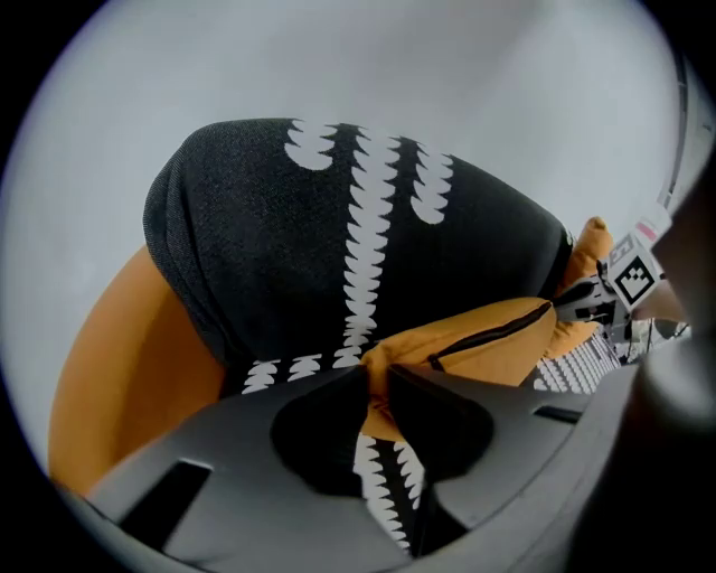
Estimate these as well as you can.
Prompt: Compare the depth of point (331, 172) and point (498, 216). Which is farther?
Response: Point (498, 216).

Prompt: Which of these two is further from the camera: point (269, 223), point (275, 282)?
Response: Point (275, 282).

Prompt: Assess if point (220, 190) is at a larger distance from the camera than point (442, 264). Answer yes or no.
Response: No.

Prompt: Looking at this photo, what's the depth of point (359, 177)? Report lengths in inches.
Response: ~5.8 inches.

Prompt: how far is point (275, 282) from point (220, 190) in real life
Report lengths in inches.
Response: ~4.3 inches.

